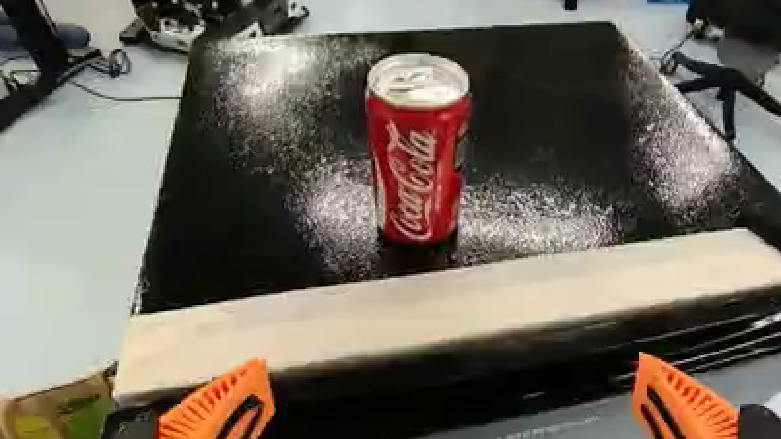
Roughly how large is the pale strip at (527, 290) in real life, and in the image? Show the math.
Physical span ≈ 41.8 cm
Endpoints: (120, 361), (774, 248)
Span in pixels = √((774 − 120)² + (361 − 248)²) = 664 px
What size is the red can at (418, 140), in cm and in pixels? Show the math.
Physical span ≈ 11.2 cm
Endpoints: (418, 55), (418, 243)
Span in pixels = 243 − 55 = 188 px
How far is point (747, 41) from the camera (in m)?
1.783
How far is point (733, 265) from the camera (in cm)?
31.5
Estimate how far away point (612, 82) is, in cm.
46.4
